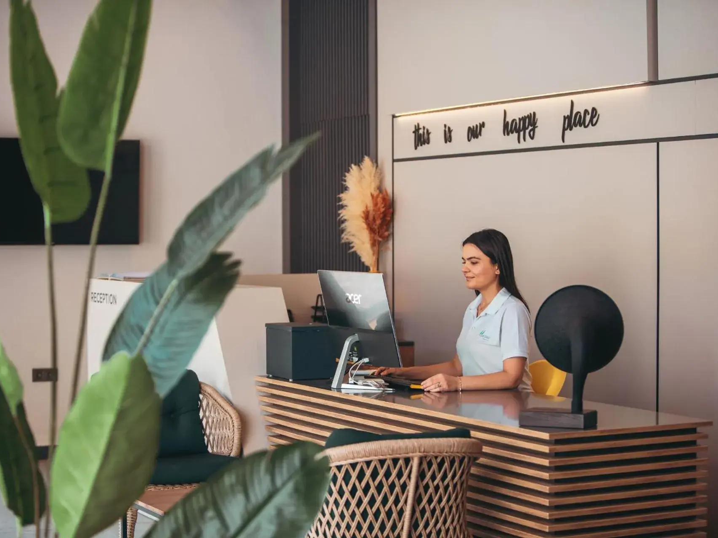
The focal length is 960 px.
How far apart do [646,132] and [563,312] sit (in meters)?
2.43

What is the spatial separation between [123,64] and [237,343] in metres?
3.87

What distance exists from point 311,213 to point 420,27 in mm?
1827

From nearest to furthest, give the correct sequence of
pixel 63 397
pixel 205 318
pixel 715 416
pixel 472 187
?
pixel 205 318 → pixel 715 416 → pixel 472 187 → pixel 63 397

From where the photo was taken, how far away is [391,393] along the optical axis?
4.10 meters

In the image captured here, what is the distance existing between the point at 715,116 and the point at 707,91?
0.48 ft

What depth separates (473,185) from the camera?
21.2ft

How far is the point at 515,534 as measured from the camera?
128 inches

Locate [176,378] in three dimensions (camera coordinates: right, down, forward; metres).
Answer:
(-0.20, 0.12, 1.05)

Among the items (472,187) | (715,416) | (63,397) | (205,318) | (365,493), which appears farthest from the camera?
(63,397)

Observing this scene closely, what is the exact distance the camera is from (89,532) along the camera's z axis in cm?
97

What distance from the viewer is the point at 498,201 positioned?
6286 mm

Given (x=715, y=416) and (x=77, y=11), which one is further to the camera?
(x=77, y=11)

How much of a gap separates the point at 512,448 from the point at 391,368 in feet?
3.75

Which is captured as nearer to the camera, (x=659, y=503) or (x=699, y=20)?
(x=659, y=503)

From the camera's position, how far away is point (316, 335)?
4.57 metres

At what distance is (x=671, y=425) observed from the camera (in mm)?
3273

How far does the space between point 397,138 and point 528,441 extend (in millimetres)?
4171

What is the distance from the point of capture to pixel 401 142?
700 centimetres

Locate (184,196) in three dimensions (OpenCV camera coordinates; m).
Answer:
(-1.44, -0.60, 7.88)

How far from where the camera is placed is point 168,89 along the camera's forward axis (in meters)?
7.87

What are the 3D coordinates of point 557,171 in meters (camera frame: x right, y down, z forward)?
(1.21, -0.60, 5.89)

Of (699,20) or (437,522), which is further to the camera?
(699,20)
